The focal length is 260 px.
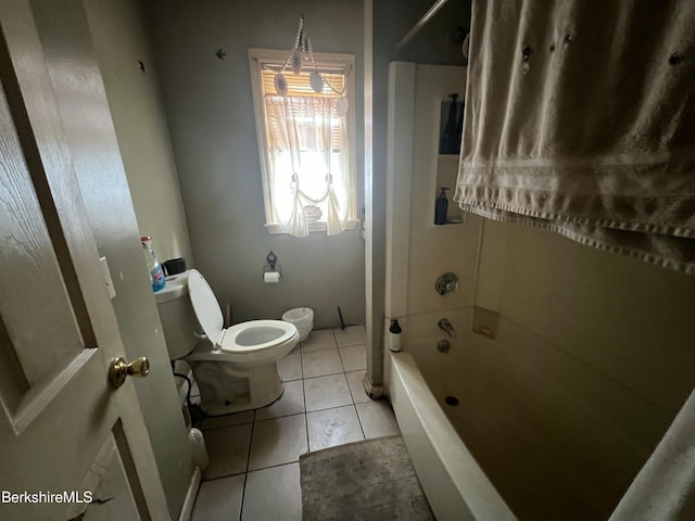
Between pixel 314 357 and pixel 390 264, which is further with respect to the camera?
pixel 314 357

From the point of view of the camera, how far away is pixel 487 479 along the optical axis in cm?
86

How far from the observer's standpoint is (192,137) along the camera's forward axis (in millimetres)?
1913

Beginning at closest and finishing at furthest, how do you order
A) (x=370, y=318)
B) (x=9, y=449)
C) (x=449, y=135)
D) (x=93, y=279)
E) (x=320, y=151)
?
(x=9, y=449) < (x=93, y=279) < (x=449, y=135) < (x=370, y=318) < (x=320, y=151)

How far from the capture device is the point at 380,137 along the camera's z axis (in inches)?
51.6

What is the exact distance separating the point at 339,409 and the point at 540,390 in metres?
1.10

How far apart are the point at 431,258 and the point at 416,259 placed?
0.29 feet

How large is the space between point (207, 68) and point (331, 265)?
1693 mm

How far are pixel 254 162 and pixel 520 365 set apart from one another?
222cm

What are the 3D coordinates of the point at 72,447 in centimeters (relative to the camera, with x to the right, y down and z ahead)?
(-44, 30, 42)

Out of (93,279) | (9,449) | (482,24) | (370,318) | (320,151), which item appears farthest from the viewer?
(320,151)

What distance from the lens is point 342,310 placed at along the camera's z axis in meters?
2.52

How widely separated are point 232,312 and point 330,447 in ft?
4.58

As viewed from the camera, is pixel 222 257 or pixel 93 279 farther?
pixel 222 257

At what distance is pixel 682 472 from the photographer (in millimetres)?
354

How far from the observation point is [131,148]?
1.34 meters

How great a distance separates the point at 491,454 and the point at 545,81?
1.47 metres

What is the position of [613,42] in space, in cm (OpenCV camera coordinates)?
(55, -45, 54)

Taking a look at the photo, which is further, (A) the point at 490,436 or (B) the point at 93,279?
(A) the point at 490,436

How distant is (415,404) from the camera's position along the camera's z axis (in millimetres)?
1176

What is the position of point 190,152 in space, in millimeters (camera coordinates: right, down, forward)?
(-1150, -792, 1934)

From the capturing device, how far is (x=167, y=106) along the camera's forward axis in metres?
1.84

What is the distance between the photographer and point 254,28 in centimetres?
183
